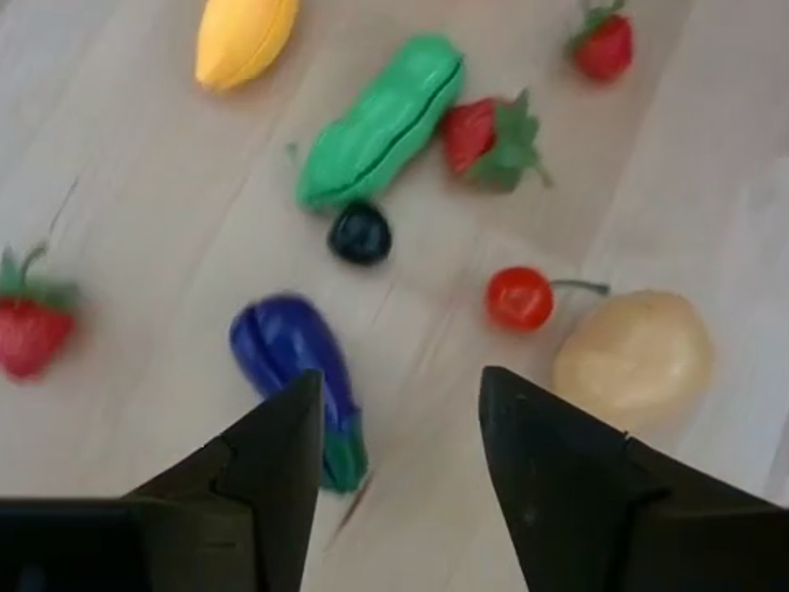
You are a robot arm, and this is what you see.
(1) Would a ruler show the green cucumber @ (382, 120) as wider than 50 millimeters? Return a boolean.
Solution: False
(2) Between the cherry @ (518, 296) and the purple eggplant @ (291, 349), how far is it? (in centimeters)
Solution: Around 8.4 centimeters.
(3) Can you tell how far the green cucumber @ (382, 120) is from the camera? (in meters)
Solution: Close to 0.200 meters.
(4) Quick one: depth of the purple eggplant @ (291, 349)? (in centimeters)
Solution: About 18.0 centimeters from the camera.
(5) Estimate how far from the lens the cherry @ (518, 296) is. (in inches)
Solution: It's 7.6 inches away.
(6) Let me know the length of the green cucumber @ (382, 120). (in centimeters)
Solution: I make the green cucumber @ (382, 120) about 8.3 centimeters.
